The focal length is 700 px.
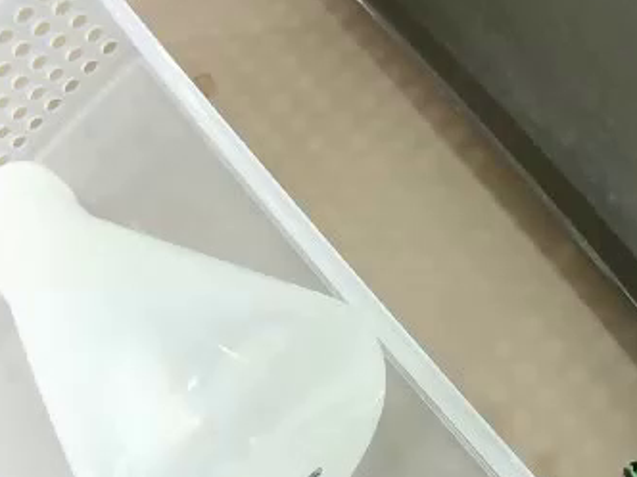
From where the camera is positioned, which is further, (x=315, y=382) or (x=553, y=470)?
(x=553, y=470)

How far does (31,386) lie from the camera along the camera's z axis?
28.7cm

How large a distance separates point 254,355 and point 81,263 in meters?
0.072

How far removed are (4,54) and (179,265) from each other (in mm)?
136

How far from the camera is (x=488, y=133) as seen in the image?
0.787 feet

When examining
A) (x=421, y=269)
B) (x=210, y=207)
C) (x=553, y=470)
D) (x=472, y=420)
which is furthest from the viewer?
(x=210, y=207)

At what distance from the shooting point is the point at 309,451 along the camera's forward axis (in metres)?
0.193

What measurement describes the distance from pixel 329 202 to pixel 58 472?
164 mm

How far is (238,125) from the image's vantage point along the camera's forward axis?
0.935 ft

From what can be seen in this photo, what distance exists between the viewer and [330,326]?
0.181 m

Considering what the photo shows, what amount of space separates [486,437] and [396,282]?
0.313ft

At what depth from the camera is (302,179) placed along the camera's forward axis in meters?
0.272

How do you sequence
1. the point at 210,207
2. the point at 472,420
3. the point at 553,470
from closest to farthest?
the point at 472,420, the point at 553,470, the point at 210,207

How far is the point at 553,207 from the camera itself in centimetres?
22.8

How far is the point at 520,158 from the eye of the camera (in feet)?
0.777

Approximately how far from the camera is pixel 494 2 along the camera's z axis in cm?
26.2

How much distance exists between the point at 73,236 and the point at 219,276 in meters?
0.064

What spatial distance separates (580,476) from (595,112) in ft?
0.441

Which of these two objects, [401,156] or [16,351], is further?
[16,351]

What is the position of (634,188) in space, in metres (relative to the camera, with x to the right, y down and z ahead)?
(0.113, -0.020, 0.233)

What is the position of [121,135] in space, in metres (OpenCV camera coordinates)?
(-0.088, -0.047, 0.299)

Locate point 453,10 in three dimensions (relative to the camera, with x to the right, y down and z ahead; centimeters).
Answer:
(5.2, -9.2, 26.5)

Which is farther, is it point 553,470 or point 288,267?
point 288,267
